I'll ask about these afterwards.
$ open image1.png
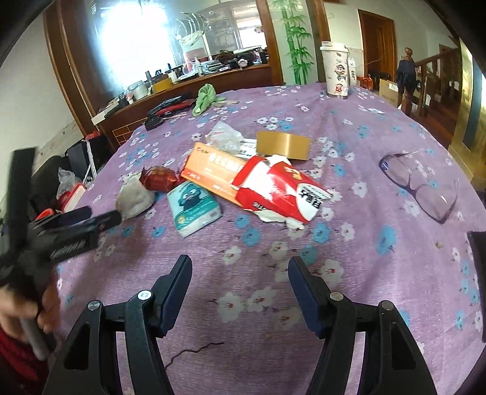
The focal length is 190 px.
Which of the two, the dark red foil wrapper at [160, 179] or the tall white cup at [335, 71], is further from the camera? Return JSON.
{"estimate": "tall white cup"}

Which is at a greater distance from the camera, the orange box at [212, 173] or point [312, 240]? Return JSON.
{"estimate": "orange box at [212, 173]"}

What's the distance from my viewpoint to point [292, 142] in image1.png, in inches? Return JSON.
{"estimate_in": 8.6}

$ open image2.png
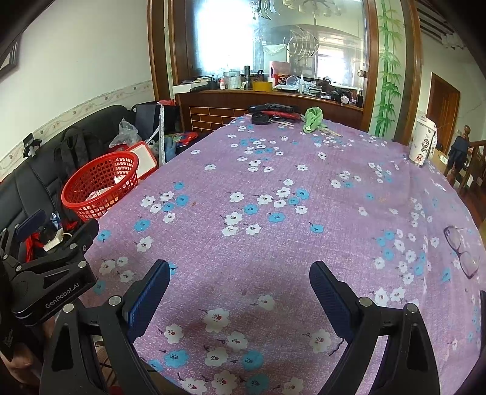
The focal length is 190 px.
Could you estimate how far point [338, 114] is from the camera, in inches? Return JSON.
{"estimate_in": 29.1}

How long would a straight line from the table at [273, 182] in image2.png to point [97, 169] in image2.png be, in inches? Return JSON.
{"estimate_in": 17.5}

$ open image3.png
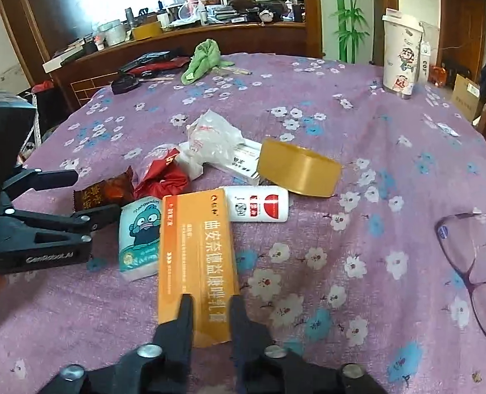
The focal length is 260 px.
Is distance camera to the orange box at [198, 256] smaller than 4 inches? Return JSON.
{"estimate": false}

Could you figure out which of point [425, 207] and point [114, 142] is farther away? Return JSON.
{"estimate": "point [114, 142]"}

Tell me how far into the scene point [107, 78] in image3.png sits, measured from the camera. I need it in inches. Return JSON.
{"estimate_in": 35.8}

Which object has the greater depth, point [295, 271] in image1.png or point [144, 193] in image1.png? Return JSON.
{"estimate": "point [144, 193] in image1.png"}

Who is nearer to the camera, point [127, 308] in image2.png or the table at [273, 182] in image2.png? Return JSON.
{"estimate": "point [127, 308] in image2.png"}

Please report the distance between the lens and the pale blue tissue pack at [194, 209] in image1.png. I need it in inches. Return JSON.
{"estimate_in": 8.0}

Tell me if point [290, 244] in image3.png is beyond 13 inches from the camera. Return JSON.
{"estimate": false}

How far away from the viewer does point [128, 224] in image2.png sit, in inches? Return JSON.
{"estimate_in": 10.1}

